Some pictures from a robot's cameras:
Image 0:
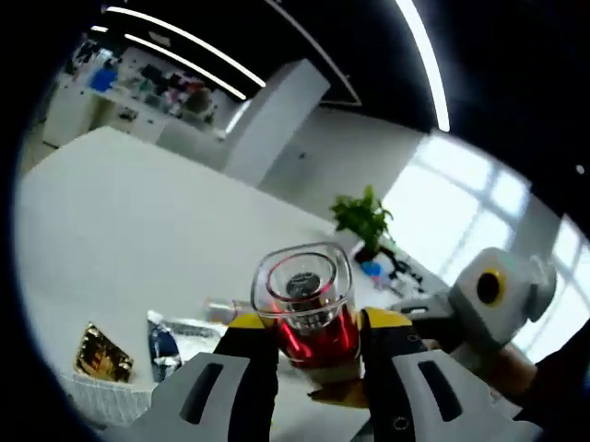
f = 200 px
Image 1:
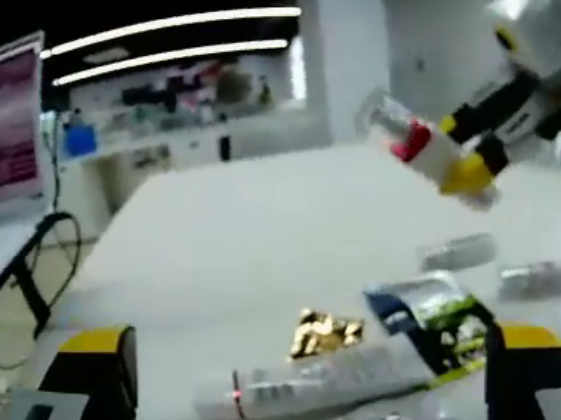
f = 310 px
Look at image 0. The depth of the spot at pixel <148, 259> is 0.2 m.
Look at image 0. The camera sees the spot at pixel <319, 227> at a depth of 1.3 m.
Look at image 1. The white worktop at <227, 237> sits 0.5 m from the camera.
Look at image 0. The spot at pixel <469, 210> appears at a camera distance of 1.7 m.
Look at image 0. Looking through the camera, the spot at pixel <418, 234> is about 2.0 m away.
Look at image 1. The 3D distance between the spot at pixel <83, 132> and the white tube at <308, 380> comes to 2.8 m.
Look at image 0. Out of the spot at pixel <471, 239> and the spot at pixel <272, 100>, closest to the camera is the spot at pixel <471, 239>.
